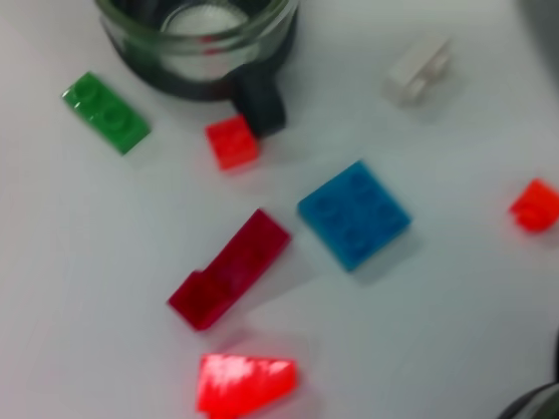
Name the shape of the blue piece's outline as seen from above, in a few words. roughly square
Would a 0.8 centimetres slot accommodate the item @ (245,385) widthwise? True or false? false
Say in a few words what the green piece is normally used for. building toy models
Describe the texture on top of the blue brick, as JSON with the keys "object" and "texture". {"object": "blue brick", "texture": "raised round studs"}
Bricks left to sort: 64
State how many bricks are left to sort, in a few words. 64 bricks
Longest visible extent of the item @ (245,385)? 2.9 centimetres
